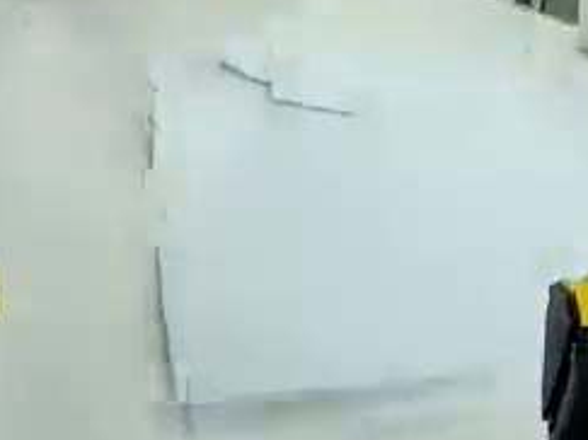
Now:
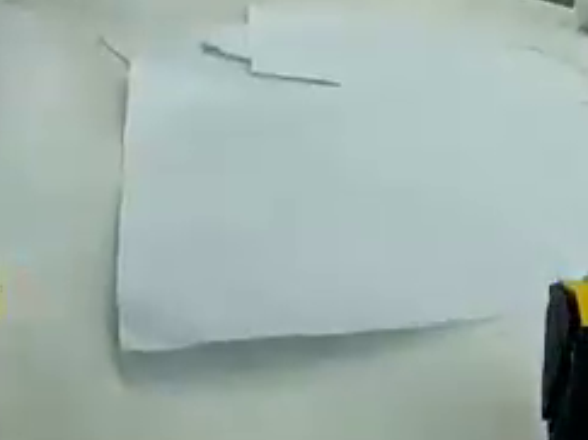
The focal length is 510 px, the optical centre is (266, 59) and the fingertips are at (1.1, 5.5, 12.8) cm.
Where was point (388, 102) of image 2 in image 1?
[403, 136]
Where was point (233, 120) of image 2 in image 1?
[254, 144]
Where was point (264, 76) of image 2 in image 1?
[284, 102]
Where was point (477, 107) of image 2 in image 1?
[487, 143]
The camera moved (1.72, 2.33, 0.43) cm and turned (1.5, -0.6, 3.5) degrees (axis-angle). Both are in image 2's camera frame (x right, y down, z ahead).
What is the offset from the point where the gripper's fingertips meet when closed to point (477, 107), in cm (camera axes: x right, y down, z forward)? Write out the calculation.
Same point in image 1: (487, 143)
Lens distortion: too large to triangulate
Depth: about 31.6 cm
Right of the camera: about 14.0 cm
Down from the camera: about 3.2 cm
From the fingertips = (right, down, depth) - fingertips = (14.0, 3.2, 31.6) - (1.1, 5.5, 12.8) = (12.9, -2.3, 18.8) cm
Between the fingers? no
